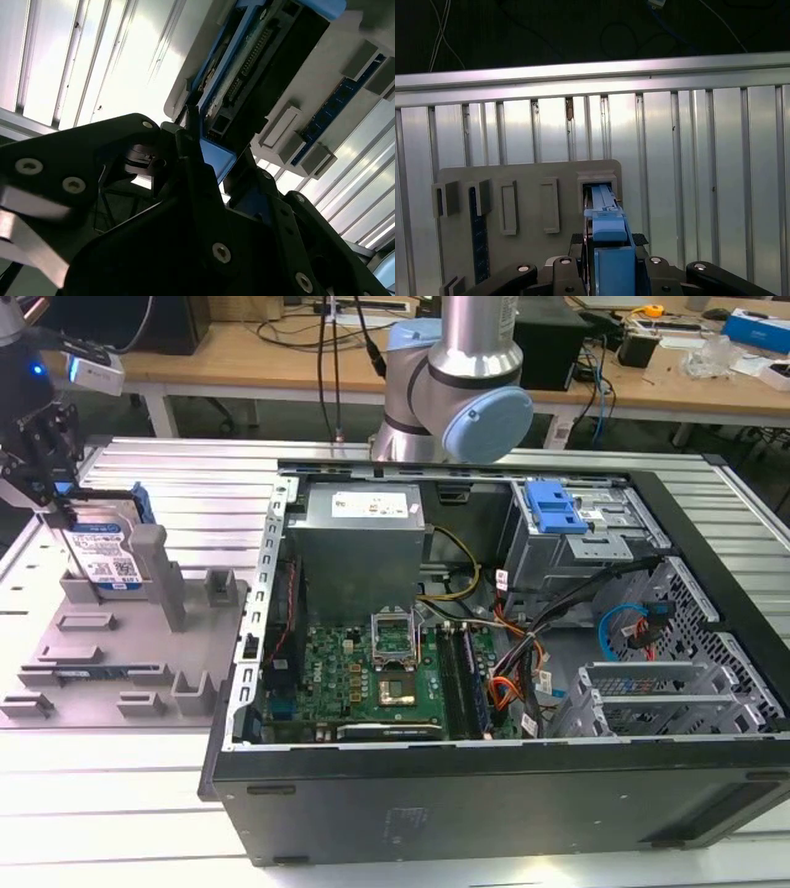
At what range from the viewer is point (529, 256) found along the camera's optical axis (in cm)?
27.4

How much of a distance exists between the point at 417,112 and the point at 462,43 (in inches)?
39.98

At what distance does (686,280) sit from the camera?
0.109 m

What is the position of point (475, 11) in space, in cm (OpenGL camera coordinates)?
(-52.2, 63.1, -110.1)

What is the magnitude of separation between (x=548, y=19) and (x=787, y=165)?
1109 mm

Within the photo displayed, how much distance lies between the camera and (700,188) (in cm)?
28.1

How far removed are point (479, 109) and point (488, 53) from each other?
3.222 ft

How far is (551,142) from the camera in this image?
279 mm

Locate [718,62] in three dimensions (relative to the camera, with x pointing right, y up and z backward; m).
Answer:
(0.144, 0.099, -0.273)

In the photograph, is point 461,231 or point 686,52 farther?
point 686,52

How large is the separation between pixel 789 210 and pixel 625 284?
26.5 centimetres

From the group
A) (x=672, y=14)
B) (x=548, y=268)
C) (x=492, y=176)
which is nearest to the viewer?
(x=548, y=268)

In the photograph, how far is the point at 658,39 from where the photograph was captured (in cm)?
110.0

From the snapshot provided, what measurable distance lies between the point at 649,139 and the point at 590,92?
0.085 meters

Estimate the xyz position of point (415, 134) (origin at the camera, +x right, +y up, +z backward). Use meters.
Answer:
(-0.202, 0.018, -0.280)

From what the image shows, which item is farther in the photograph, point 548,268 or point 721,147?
point 721,147

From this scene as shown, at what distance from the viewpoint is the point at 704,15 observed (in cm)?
109.3

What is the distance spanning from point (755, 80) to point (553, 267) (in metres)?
0.294

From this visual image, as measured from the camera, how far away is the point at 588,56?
110.7cm

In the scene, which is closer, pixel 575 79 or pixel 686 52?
pixel 575 79

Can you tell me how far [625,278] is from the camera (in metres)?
0.120

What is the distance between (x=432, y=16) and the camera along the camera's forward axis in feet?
3.613

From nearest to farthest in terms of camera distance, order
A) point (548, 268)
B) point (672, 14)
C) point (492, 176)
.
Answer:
point (548, 268), point (492, 176), point (672, 14)
